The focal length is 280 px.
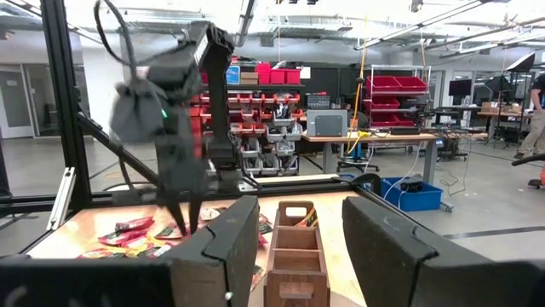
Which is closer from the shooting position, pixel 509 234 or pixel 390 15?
pixel 509 234

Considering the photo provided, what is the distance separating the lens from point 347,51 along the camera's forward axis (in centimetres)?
500.3

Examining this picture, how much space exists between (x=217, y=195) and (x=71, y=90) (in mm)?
426

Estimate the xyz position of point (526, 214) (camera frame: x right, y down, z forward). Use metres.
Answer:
(2.551, 0.589, 2.740)

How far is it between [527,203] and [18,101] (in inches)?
289.76

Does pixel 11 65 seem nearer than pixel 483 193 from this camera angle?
No

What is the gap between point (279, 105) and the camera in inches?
118.32

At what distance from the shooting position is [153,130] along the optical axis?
0.328 meters

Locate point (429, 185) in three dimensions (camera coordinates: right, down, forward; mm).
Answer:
(1717, 325, 2998)

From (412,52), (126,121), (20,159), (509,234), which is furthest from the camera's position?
(412,52)

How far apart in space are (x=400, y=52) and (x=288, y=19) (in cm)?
225.2

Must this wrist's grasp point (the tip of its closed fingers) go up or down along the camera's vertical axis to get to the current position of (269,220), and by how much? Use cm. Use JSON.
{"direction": "down", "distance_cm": 12.8}

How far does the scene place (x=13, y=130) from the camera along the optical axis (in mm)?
4584

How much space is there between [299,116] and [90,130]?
248.3 cm

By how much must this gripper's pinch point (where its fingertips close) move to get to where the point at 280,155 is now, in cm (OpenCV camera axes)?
(7.9, -2.0, 308.4)

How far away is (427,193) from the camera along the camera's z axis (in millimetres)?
2887

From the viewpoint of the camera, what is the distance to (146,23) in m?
4.341

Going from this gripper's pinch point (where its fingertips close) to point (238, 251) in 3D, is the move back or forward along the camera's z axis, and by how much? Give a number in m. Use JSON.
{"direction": "back", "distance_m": 0.041}

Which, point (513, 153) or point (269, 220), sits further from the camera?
point (513, 153)

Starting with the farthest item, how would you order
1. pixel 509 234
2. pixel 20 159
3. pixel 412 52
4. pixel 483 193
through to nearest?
pixel 412 52 > pixel 20 159 > pixel 483 193 > pixel 509 234

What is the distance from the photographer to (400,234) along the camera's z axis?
6.9cm

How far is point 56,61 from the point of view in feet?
2.011

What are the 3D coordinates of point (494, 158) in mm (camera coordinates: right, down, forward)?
(3963, 44, 4876)

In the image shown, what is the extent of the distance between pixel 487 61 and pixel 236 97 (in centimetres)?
535.0

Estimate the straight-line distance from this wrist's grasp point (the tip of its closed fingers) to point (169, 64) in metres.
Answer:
0.387

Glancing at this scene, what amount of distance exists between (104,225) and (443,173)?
4533 mm

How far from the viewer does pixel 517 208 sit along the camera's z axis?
288.0 centimetres
